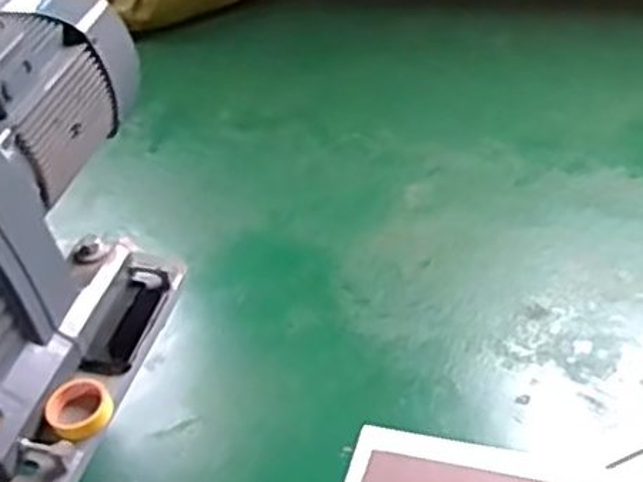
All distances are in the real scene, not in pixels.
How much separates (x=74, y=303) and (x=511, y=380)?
112.4 cm

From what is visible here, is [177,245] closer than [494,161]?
Yes

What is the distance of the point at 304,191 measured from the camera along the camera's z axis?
270.4 cm

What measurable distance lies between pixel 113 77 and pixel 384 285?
1.06 metres

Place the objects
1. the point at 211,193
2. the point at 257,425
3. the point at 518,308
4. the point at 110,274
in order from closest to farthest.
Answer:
the point at 110,274, the point at 257,425, the point at 518,308, the point at 211,193

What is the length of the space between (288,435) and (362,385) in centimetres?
22.2

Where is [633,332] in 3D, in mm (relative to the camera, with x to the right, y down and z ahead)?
(766, 227, 2192)

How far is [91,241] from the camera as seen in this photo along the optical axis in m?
1.48

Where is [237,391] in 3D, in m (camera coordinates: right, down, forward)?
(-0.206, 0.369, 2.167)

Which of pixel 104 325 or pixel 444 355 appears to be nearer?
pixel 104 325

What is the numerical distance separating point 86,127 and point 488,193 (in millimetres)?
1469

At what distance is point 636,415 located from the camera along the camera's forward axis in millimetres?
2000

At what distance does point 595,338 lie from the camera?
2179 mm

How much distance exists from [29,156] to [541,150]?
1.87 metres

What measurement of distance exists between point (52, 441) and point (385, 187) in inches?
63.17

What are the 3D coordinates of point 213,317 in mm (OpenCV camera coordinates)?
(-282, 199, 2317)

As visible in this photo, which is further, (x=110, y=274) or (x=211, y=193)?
(x=211, y=193)

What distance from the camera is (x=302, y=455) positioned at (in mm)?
1992

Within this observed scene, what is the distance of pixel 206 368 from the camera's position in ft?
7.28

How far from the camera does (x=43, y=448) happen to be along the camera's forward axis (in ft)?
4.16

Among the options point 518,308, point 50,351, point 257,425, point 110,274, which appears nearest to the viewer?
point 50,351

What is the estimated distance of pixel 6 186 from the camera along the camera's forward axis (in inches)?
50.61

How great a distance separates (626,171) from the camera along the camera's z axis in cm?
270.3
